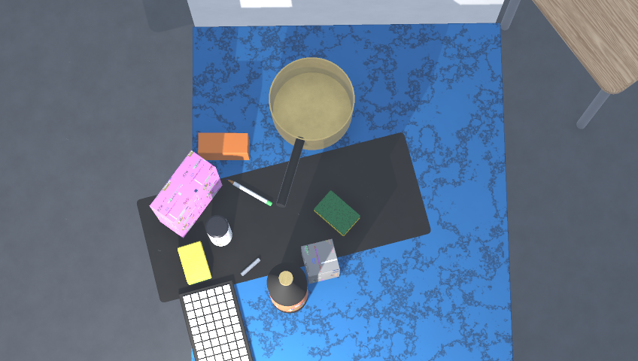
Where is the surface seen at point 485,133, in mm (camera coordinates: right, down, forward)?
(399, -112, 3447)

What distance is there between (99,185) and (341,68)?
120.5cm

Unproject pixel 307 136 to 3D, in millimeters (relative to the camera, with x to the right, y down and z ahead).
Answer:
(-28, -105, 3444)

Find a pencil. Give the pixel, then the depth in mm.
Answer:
(250,192), 3413 mm

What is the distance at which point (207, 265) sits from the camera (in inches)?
131.95

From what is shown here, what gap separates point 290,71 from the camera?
134.62 inches

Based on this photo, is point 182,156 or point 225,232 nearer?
point 225,232

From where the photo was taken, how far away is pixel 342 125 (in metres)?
3.45

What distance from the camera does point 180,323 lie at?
4.22 meters

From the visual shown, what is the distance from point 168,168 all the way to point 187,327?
1043 mm

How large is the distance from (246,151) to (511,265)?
1197 mm

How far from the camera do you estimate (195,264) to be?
335.2 centimetres

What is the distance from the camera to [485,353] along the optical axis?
10.979 ft

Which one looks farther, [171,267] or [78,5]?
[78,5]

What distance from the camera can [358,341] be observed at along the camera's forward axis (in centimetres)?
335.3

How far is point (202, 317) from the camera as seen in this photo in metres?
3.35

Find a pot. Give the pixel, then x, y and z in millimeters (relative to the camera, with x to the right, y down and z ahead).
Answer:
(309, 109), at (-23, -171, 3456)

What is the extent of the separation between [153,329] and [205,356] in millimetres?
912
